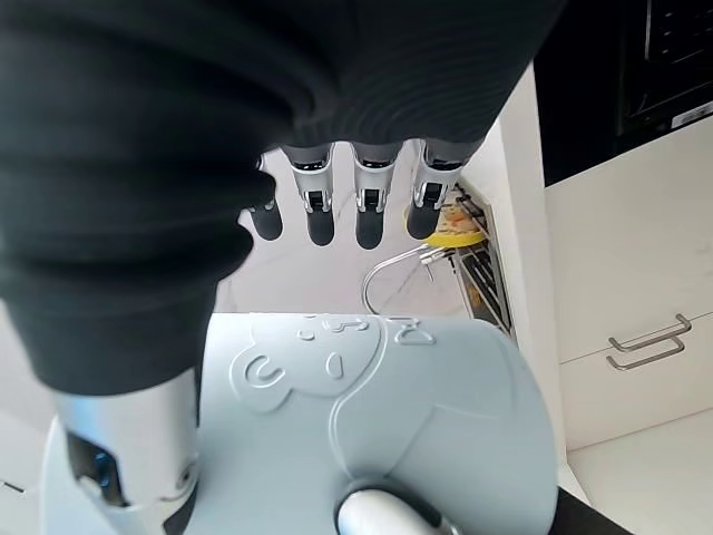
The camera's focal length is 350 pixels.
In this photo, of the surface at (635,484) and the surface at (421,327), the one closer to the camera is the surface at (421,327).
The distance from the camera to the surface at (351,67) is 66 millimetres.
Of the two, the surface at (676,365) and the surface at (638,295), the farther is the surface at (676,365).
